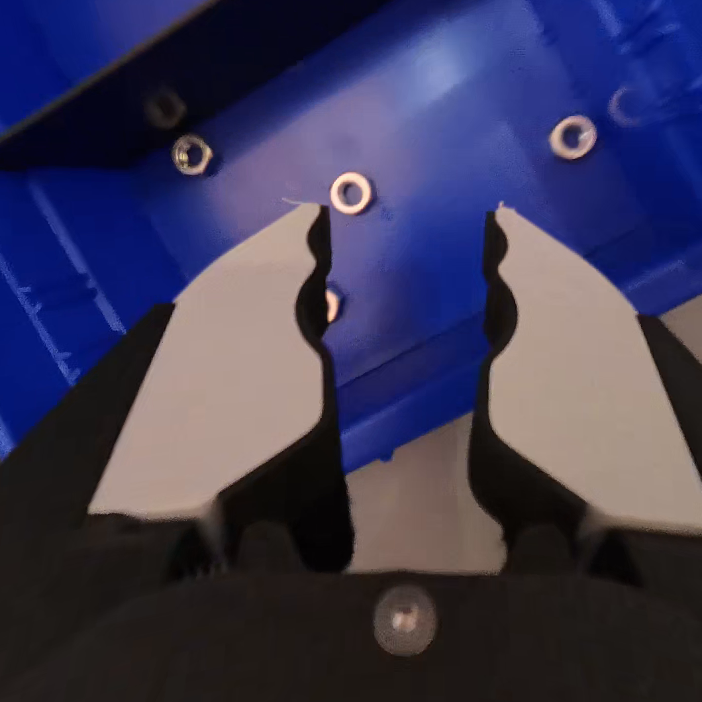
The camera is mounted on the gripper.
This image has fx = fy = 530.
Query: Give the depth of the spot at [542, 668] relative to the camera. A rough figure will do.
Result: 5cm
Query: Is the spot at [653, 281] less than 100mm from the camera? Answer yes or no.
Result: No
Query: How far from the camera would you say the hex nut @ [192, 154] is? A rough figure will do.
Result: 23cm
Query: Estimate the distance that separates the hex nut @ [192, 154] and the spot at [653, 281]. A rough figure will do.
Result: 19cm
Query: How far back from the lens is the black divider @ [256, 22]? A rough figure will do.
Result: 16cm
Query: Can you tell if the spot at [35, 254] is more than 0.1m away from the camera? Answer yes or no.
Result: Yes
